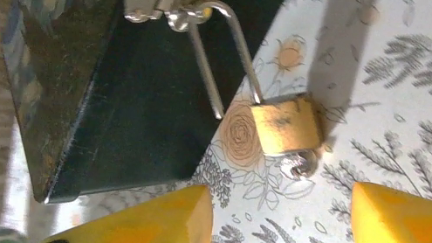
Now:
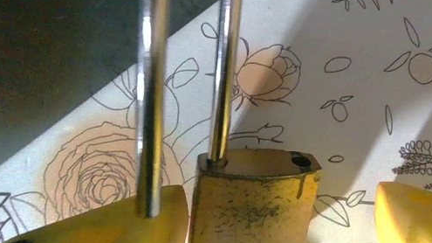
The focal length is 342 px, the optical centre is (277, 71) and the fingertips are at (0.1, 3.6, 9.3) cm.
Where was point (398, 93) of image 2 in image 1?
[356, 35]
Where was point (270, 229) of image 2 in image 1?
[290, 130]
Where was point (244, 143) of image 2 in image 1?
[287, 92]
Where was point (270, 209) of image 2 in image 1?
[285, 119]
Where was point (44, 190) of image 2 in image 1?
[221, 138]
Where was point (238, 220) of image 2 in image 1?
[273, 127]
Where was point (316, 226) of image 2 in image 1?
[332, 128]
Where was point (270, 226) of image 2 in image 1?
[289, 129]
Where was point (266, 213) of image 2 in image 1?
[284, 122]
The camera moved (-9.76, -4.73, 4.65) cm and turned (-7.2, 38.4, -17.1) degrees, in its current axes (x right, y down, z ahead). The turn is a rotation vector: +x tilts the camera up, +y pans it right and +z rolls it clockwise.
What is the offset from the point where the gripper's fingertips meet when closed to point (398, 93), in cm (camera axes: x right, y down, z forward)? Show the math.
Same point in image 1: (356, 35)
Lens distortion: small
Without the rotation = (356, 35) rotated by (7.2, -38.4, 17.1) degrees = (133, -24)
Disparity in x = 133 - 398 = -265 px
Pixels from centre = 133 - 277 = -144 px
Depth = (focal length · move right - pixels from centre · move ahead) / disparity = (342 · (-9.76) - (-144) · 4.65) / (-265) = (-3337.92 - (-669.6)) / (-265) = -2668.32 / (-265) = 10.1 cm
Right of the camera = (x - centre x) · depth / focal length = (398 - 277) · 10.1 / 342 = 3.6 cm
Down from the camera = (y - centre y) · depth / focal length = (93 - 71) · 10.1 / 342 = 0.6 cm
From the fingertips = (right, down, depth) - fingertips = (3.6, 0.6, 10.1) - (0.1, 3.6, 9.3) = (3.5, -3.0, 0.8) cm
Would closing now pinch that exact spot? no
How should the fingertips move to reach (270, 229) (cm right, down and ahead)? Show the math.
Same point in image 1: (290, 130)
Lens distortion: small
Without the rotation = (290, 130) rotated by (7.2, -38.4, 17.1) degrees = (15, 55)
Disparity in x = 15 - 270 = -255 px
Pixels from centre = 15 - 277 = -262 px
Depth = (focal length · move right - pixels from centre · move ahead) / disparity = (342 · (-9.76) - (-262) · 4.65) / (-255) = (-3337.92 - (-1218.3)) / (-255) = -2119.62 / (-255) = 8.3 cm
Right of the camera = (x - centre x) · depth / focal length = (270 - 277) · 8.3 / 342 = -0.2 cm
Down from the camera = (y - centre y) · depth / focal length = (229 - 71) · 8.3 / 342 = 3.8 cm
From the fingertips = (right, down, depth) - fingertips = (-0.2, 3.8, 8.3) - (0.1, 3.6, 9.3) = (-0.3, 0.2, -1.0) cm
Would closing now pinch that exact spot? yes
